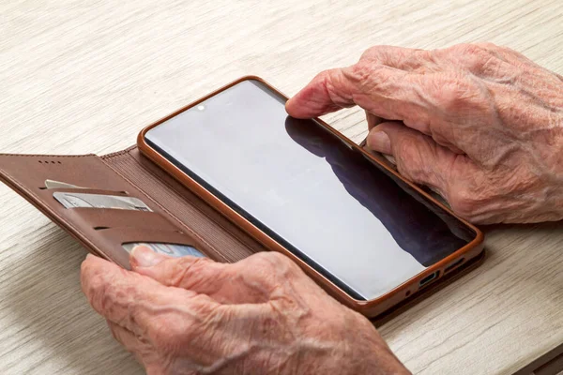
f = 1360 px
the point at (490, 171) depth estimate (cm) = 65.7
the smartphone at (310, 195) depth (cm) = 65.4
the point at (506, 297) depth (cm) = 63.2
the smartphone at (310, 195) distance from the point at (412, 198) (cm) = 4.9
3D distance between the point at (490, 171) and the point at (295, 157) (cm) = 9.5
